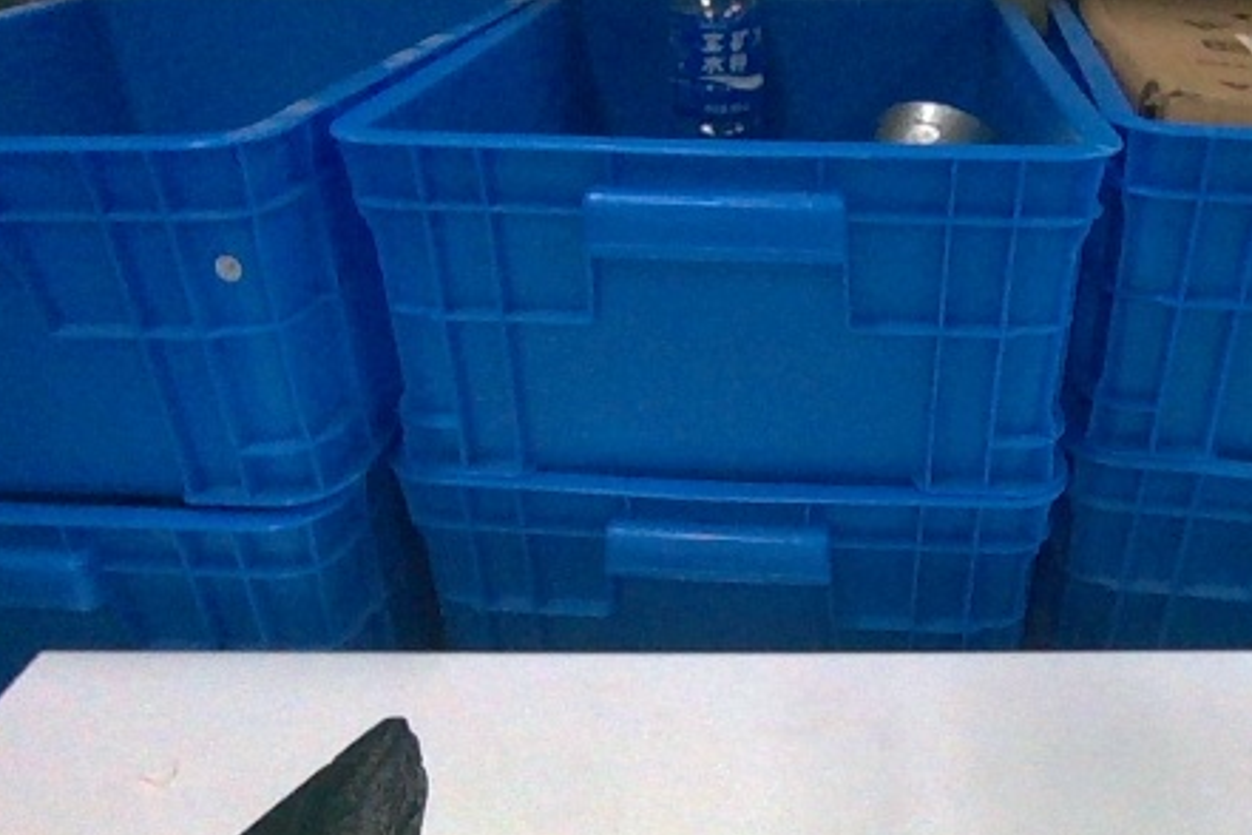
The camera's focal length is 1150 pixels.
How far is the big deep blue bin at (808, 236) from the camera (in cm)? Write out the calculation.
Real span ≈ 28.7 cm
Endpoints: (375, 233), (1082, 239)
Span in pixels = √((1082 − 375)² + (239 − 233)²) = 707 px
Distance = focal length × real span / span in pixels = 1150 × 28.7 / 707 = 46.7 cm
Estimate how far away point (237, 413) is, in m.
0.472
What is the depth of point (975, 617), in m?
0.558
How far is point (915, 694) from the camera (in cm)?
48.1
